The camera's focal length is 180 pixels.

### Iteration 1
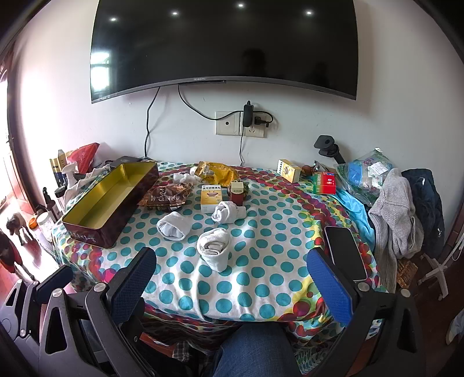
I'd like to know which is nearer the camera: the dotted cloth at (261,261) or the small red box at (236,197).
dotted cloth

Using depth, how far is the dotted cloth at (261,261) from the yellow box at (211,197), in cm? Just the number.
19.6

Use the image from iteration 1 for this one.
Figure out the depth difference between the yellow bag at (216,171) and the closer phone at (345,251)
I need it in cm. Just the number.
23.0

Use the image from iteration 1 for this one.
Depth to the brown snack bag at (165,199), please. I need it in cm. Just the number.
40.8


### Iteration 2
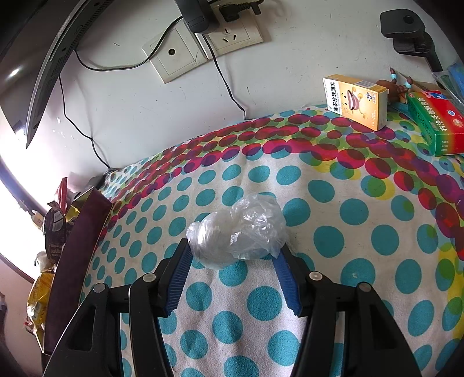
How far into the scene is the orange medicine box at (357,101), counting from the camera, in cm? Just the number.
14.9

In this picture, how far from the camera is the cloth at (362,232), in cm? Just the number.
10.0

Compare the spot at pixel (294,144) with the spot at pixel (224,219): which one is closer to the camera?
spot at pixel (224,219)

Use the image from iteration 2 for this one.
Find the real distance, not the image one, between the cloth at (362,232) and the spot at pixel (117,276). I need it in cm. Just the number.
25.7

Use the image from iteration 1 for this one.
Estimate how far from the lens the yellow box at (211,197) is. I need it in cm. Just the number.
42.6

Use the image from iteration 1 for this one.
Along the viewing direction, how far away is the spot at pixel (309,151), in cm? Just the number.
59.2

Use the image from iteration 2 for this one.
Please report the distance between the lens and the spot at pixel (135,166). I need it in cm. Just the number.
36.9

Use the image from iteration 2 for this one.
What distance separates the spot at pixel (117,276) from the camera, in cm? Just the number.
17.3

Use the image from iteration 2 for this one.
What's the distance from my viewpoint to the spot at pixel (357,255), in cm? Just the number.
9.3

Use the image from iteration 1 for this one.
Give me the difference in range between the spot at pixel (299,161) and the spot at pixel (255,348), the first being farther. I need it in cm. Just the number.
39.6

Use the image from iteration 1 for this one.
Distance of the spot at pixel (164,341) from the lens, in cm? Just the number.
39.3

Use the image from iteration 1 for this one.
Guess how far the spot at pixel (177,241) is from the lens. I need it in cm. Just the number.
34.0

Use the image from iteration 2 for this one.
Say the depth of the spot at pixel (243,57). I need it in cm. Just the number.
19.6

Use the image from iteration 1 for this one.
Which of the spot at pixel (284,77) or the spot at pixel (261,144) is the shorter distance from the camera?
spot at pixel (284,77)

